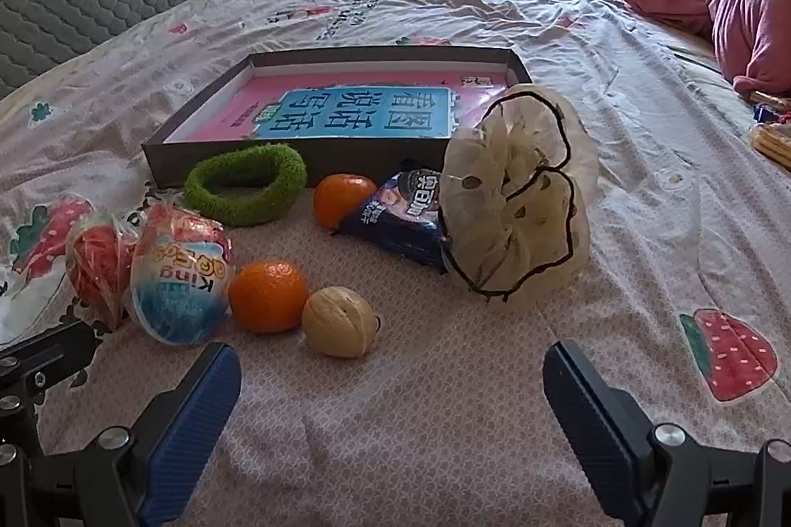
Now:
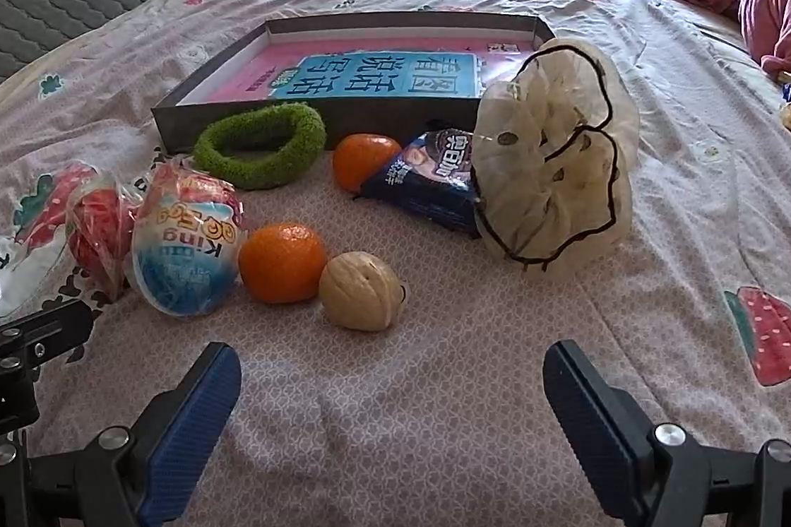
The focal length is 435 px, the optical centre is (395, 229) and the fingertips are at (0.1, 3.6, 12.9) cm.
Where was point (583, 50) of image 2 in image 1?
[543, 96]
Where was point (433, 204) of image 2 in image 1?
[405, 242]
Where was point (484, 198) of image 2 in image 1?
[451, 236]
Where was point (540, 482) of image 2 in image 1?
[500, 490]
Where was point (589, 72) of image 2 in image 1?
[549, 116]
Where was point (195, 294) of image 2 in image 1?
[191, 326]
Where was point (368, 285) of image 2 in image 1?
[345, 317]
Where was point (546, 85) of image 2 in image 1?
[508, 129]
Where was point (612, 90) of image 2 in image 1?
[571, 132]
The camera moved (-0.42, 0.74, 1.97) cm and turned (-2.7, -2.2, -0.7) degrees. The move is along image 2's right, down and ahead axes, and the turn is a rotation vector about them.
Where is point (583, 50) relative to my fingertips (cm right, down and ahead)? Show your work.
In image 1: (543, 96)
Lens distortion: too large to triangulate
Depth by eye ≈ 17.2 cm
Right of the camera ≈ 8.5 cm
Down from the camera ≈ -8.1 cm
Offset = (right, down, depth) - fingertips = (8.5, -8.1, 17.2) - (0.1, 3.6, 12.9) = (8.4, -11.7, 4.3) cm
If I closed now, would that point be between the fingertips? no
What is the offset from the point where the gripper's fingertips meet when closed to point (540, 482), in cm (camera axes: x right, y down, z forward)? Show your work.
In image 1: (500, 490)
Lens distortion: too large to triangulate
Depth by eye ≈ 12.0 cm
Right of the camera ≈ 4.8 cm
Down from the camera ≈ 8.3 cm
Offset = (right, down, depth) - fingertips = (4.8, 8.3, 12.0) - (0.1, 3.6, 12.9) = (4.7, 4.7, -0.9) cm
If I closed now, would that point be between the fingertips? no
